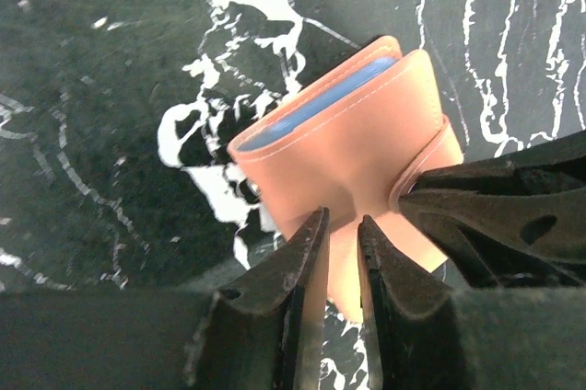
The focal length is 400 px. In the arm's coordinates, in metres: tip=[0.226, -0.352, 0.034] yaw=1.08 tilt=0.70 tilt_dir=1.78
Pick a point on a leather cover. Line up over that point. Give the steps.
Leather cover: at (346, 162)
Where the gripper would land: (336, 217)
Error right in the image ≈ 0.004 m
Error up in the image ≈ 0.022 m
Image right, in the arm's axes = (cos(yaw), sin(yaw)) = (cos(1.08), sin(1.08)) = (0.471, 0.882)
Image up, in the arm's axes = (-sin(yaw), cos(yaw)) = (-0.882, 0.471)
Move = error right · image right + error up · image up = 0.004 · (0.471, 0.882) + 0.022 · (-0.882, 0.471) = (-0.018, 0.014) m
Goal = tip + move = (0.226, -0.352) + (-0.018, 0.014) = (0.208, -0.338) m
Length of the move = √((-0.018)² + 0.014²) = 0.023 m
Lined up before moving (within 0.02 m)? 0.023 ≥ 0.02, so no
